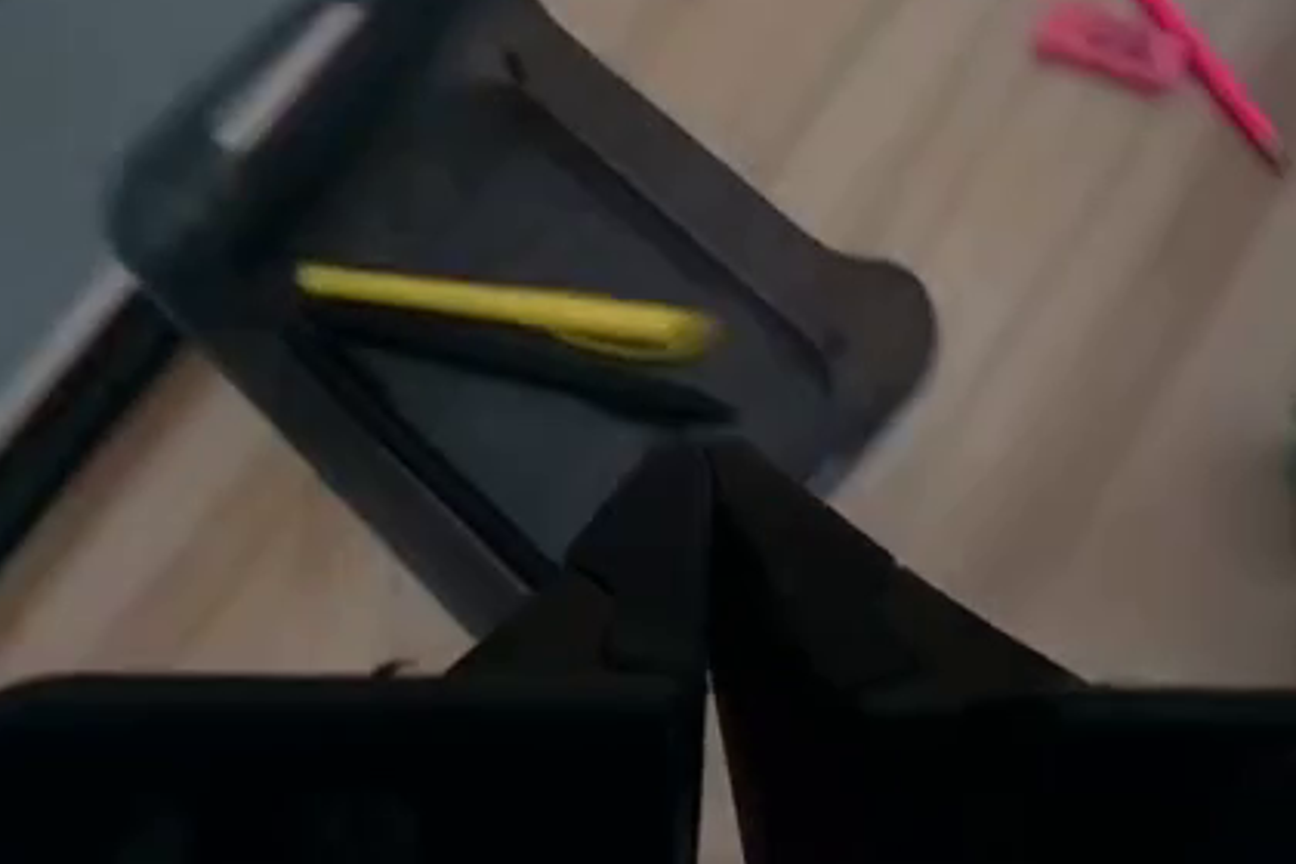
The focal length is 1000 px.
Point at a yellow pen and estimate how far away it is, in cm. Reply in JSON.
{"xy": [627, 328], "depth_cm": 31.6}
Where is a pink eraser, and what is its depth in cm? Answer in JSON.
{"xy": [1127, 50], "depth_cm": 34.5}
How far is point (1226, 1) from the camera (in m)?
0.35
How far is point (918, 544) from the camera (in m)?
0.31
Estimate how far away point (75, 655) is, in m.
0.31
